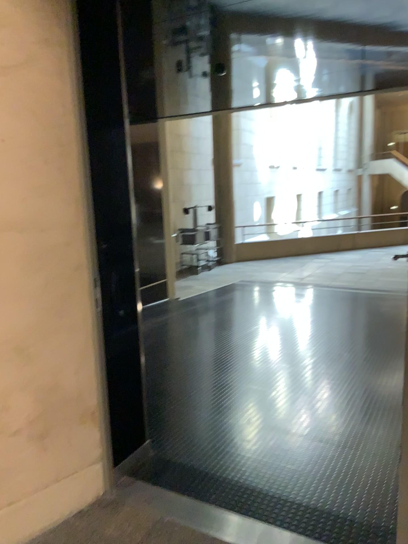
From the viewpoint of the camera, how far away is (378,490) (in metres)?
2.27

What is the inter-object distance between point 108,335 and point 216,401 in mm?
1305

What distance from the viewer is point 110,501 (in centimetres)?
221

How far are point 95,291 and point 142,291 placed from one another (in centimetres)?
37

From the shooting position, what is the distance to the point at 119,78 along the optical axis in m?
2.17

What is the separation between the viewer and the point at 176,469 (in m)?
2.45

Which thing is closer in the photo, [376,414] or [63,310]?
[63,310]

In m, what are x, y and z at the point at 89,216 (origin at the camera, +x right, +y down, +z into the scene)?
(-0.53, -0.23, 2.10)

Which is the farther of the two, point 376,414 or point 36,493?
point 376,414

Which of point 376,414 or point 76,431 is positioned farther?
point 376,414

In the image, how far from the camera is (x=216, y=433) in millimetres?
2828

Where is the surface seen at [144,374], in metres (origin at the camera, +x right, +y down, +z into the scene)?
(-0.34, 0.62, 2.60)

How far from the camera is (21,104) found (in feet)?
5.94

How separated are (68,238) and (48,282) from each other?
21 cm

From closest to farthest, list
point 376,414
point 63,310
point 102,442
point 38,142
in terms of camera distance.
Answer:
point 38,142, point 63,310, point 102,442, point 376,414

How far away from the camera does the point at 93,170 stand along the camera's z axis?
2.12 meters

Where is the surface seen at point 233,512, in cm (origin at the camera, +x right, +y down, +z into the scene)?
(14, 114, 211)

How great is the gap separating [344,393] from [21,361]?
238 cm

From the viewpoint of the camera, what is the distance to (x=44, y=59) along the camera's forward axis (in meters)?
1.86

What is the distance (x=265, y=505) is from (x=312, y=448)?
2.00ft

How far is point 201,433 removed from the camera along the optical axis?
9.30 ft

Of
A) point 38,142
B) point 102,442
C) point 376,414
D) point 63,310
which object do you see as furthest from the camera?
point 376,414

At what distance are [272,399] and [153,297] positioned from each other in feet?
4.46
